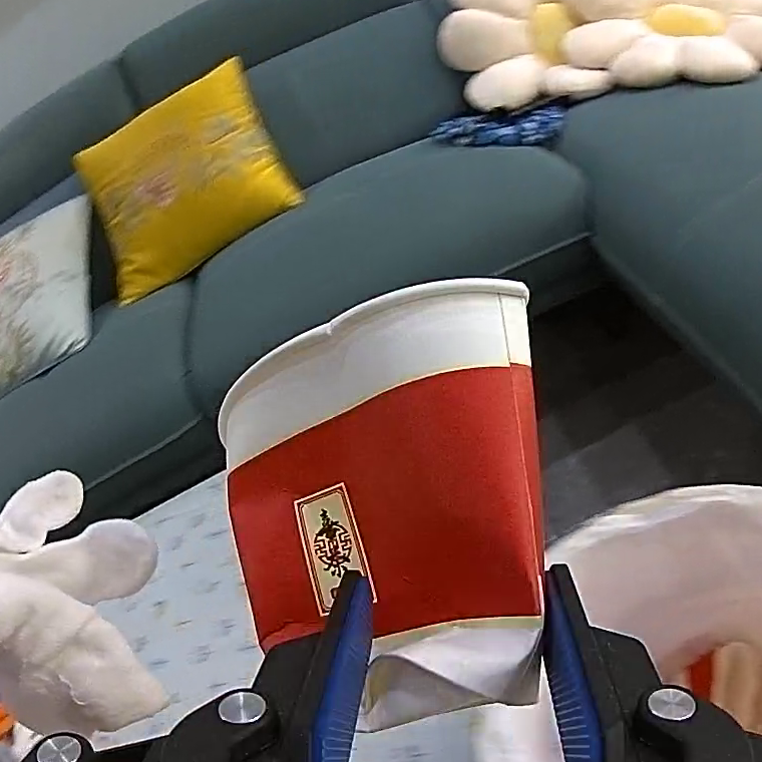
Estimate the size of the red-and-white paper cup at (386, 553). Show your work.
Real size ≈ 8.7 cm
Edges: (369, 301), (398, 723)
Apparent size = √((398 - 369)² + (723 - 301)²) = 423 px
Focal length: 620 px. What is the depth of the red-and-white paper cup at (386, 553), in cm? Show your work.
Distance from the camera = focal length · real size / apparent size = 620 · 8.7 / 423 = 12.8 cm
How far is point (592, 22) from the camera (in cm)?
113.4
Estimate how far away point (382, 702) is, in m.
0.12
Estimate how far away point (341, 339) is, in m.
0.13
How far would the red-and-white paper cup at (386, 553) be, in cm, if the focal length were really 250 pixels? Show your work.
Distance from the camera = focal length · real size / apparent size = 250 · 8.7 / 423 = 5.1 cm
